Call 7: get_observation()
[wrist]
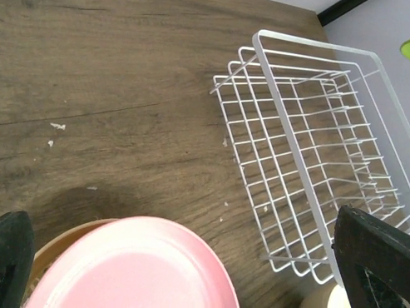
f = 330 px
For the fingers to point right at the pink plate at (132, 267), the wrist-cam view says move down.
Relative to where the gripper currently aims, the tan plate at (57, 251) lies 10.0 centimetres left and 14.1 centimetres down.
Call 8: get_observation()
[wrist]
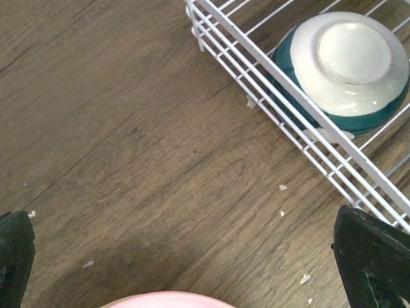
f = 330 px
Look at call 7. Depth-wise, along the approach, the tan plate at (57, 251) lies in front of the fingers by 11.7 centimetres.
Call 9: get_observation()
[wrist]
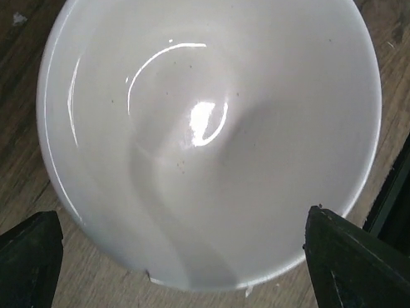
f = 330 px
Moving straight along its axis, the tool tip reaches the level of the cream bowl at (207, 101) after 7.5 centimetres.
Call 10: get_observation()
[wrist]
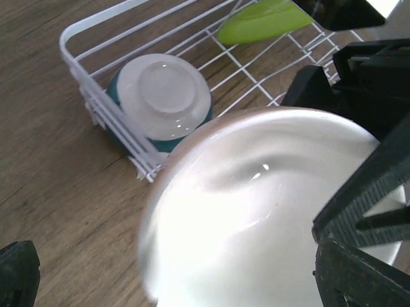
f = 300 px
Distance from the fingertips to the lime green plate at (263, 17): 31.7 centimetres.
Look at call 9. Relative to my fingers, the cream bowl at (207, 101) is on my right.
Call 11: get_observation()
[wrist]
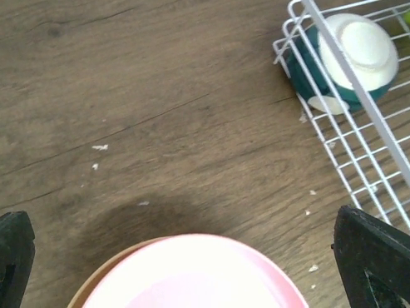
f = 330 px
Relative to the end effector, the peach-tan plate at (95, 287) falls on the left.
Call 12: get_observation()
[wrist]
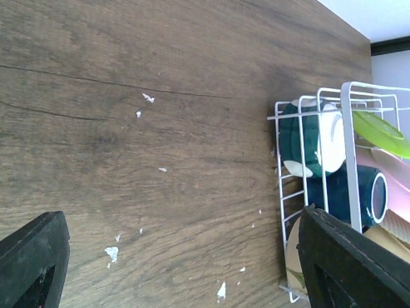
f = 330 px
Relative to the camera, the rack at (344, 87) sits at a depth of 37.2 centimetres.
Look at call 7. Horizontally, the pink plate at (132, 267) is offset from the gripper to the left.
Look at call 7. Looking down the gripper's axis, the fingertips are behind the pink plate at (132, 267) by 13.1 centimetres.
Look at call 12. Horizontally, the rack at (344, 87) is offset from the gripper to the right.
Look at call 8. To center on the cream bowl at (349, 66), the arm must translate right.
